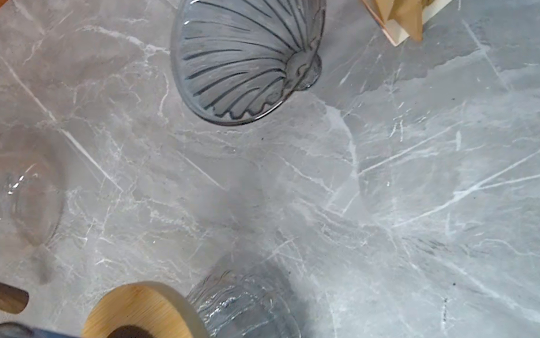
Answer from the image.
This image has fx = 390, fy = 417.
The z-distance from the camera to pixel (263,149) is thirty-one centimetres.
The camera sees pixel (463,106) at a depth of twenty-four centimetres.
Weighing pixel (324,258) against pixel (454,160) for camera distance, the nearer is pixel (454,160).
The straight-line distance between pixel (454,160) and pixel (295,149) is eleven centimetres.
